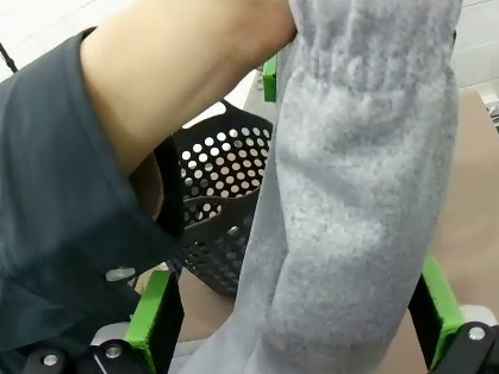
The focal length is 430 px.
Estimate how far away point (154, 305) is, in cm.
11.2
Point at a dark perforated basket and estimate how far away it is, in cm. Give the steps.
Position in the image: (223, 149)
Edge pixels: (191, 270), (230, 105)
Size in the image = √((230 − 191)² + (270 − 105)²) = 170 px
True size ≈ 26.2 cm
Distance = focal length × true size / size in the image = 430 × 26.2 / 170 = 66.3 cm
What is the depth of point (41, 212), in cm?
13.3
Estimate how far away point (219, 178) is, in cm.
73.8
